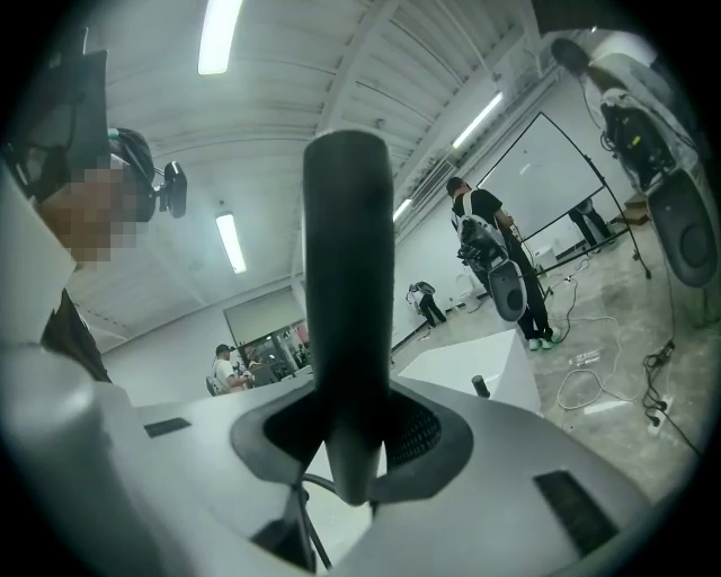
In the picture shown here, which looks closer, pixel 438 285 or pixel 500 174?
pixel 500 174

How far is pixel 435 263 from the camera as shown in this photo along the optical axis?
4.033m

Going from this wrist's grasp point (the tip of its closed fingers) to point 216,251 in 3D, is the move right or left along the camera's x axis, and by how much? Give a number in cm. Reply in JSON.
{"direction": "left", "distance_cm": 191.9}

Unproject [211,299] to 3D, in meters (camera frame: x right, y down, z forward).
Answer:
(-2.703, 0.164, 2.564)

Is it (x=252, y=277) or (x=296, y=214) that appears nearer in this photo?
(x=296, y=214)

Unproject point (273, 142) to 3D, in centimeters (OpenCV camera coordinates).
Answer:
(-79.0, -138.1, 119.1)

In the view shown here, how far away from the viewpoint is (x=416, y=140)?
1.933m

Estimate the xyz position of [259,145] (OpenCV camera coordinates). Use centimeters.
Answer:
(-89.9, -132.3, 114.6)

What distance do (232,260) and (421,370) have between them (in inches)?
93.37

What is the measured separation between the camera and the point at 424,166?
8.369ft

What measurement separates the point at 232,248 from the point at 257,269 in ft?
3.985

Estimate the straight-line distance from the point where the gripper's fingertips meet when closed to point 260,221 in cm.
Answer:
245.4

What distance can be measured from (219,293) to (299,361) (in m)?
2.026

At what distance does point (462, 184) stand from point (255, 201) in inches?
83.98

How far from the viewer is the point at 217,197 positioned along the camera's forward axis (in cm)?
133.0

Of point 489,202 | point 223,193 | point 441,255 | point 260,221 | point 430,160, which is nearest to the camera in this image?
point 489,202

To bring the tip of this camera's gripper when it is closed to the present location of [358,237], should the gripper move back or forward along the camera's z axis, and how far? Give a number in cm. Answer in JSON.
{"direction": "back", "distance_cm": 4.6}

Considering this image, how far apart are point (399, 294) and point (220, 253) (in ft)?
13.481

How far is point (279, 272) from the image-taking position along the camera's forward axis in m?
3.366

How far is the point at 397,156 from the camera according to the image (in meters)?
2.108

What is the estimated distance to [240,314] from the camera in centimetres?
291.9

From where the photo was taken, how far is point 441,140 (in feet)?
6.066

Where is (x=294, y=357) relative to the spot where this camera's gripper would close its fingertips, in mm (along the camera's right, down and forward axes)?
(-1245, 1285, 3019)

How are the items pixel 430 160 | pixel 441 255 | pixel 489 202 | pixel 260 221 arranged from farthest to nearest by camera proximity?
pixel 441 255 → pixel 430 160 → pixel 260 221 → pixel 489 202

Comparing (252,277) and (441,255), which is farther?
(441,255)

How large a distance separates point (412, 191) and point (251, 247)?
3.215 meters

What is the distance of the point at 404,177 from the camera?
7.953 ft
